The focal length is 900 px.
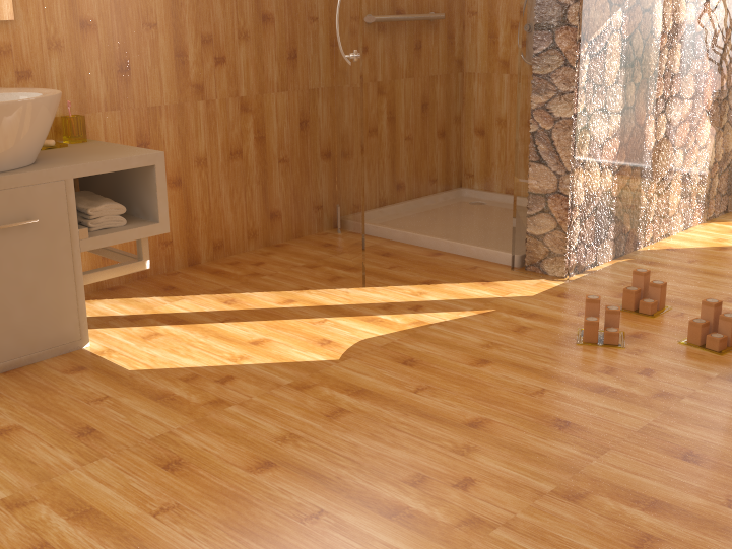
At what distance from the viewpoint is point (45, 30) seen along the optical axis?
298cm

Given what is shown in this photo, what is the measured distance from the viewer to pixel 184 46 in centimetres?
340

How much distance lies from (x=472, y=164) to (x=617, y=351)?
2237 mm

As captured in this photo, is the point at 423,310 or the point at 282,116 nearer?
the point at 423,310

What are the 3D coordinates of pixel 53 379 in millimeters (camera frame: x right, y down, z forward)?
(-891, 298, 2532)

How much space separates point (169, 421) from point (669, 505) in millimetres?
1188

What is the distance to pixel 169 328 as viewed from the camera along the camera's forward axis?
2.93 m

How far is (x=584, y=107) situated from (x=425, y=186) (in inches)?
59.5

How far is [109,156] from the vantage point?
2756 millimetres

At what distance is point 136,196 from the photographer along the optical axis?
2938 mm

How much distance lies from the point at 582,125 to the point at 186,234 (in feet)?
5.16

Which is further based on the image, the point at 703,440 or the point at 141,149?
the point at 141,149

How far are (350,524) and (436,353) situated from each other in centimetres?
95

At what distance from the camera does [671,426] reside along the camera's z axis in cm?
224

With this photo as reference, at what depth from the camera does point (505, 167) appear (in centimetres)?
465

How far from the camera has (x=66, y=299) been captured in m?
2.68

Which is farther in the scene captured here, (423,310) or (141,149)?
(423,310)

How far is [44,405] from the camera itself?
7.75 ft

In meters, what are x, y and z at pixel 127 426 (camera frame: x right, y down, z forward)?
(-0.60, 0.38, 2.24)

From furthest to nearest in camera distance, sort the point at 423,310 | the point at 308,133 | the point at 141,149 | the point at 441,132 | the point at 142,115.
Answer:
1. the point at 441,132
2. the point at 308,133
3. the point at 142,115
4. the point at 423,310
5. the point at 141,149

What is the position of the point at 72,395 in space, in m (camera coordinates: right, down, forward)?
(-0.80, 0.33, 2.42)

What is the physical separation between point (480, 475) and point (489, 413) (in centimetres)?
32

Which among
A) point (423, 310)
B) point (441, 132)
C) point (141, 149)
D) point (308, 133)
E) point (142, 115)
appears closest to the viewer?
point (141, 149)
